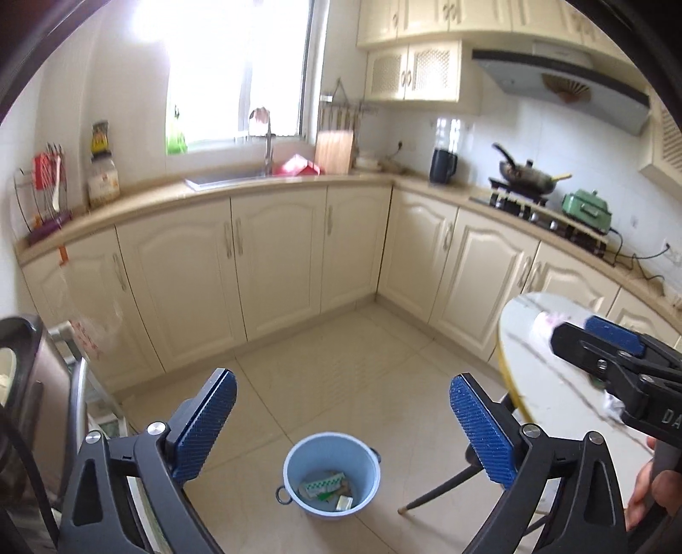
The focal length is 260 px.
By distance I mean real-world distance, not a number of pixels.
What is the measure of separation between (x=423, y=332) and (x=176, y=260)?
1266mm

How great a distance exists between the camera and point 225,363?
1138mm

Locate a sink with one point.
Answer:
(230, 179)

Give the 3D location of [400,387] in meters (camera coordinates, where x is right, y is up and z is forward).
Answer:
(0.252, -0.391, 1.130)

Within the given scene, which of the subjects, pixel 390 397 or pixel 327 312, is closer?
pixel 390 397

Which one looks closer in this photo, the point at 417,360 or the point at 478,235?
the point at 478,235

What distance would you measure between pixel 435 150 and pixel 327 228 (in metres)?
0.888

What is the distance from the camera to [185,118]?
97.8cm

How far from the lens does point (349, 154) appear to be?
1.157 meters

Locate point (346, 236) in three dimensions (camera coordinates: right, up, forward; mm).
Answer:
(17, 289, 1236)

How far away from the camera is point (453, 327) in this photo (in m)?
1.260

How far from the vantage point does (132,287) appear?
0.703 m

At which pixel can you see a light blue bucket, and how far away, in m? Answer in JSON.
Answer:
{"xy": [331, 474], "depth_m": 0.713}

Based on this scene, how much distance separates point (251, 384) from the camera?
3.527 feet

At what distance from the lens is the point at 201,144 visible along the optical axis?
1.088 metres

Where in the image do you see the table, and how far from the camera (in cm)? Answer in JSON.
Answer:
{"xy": [533, 362], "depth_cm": 33.1}

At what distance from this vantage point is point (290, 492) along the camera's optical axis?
510 millimetres

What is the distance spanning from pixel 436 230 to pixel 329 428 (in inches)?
37.75

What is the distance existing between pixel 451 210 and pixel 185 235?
41.18 inches

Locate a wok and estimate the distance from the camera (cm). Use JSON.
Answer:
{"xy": [527, 175], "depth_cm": 85.1}

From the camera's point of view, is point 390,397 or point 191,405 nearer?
point 191,405
